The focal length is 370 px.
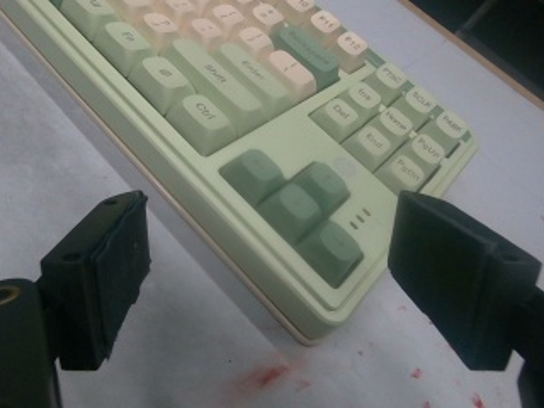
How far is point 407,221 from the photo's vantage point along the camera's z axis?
9.3 cm

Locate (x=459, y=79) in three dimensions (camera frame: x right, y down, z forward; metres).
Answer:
(0.160, -0.107, 0.328)

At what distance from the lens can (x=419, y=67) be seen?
1.019 ft

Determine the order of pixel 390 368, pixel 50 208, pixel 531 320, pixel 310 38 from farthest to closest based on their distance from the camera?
pixel 310 38 > pixel 390 368 > pixel 50 208 > pixel 531 320

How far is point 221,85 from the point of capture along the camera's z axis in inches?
5.70

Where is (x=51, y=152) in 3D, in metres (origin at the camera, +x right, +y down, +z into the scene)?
(-0.083, -0.020, 0.130)

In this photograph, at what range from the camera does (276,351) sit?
12.5 cm

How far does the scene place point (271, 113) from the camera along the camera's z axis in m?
0.154

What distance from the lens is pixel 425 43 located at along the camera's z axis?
0.347 metres

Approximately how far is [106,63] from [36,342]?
120 millimetres

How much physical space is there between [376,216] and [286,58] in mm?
84

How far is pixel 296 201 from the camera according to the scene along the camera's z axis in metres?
0.128

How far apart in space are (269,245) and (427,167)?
3.45 inches

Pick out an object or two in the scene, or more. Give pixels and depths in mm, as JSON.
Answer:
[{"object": "arrow keys", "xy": [298, 208], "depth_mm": 126}]

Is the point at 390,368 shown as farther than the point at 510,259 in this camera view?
Yes

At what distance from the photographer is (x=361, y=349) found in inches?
5.50

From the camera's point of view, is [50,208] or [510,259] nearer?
[510,259]

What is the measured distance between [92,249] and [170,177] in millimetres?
69
